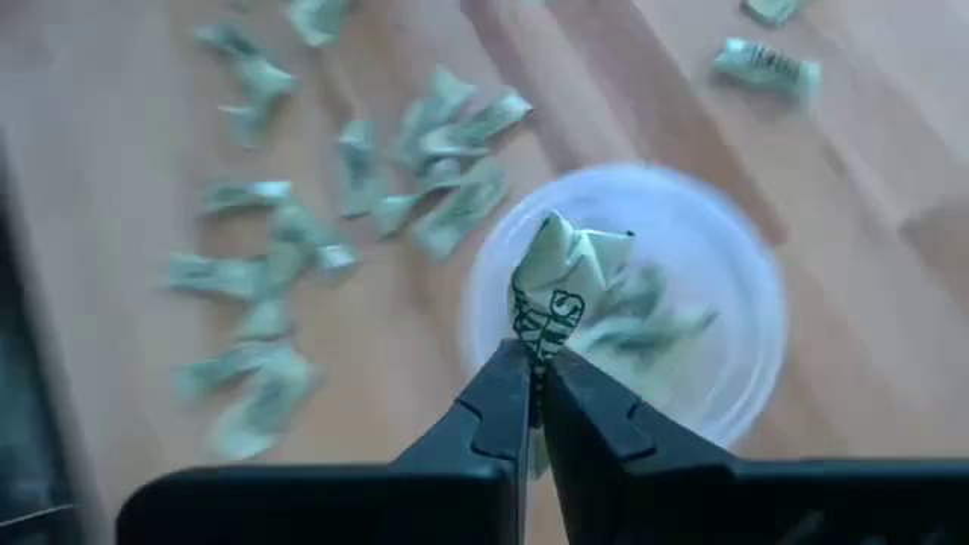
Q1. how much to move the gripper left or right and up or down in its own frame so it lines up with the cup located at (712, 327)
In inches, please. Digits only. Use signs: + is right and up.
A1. [4, -2]

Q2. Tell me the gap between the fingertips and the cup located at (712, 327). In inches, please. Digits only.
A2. 6

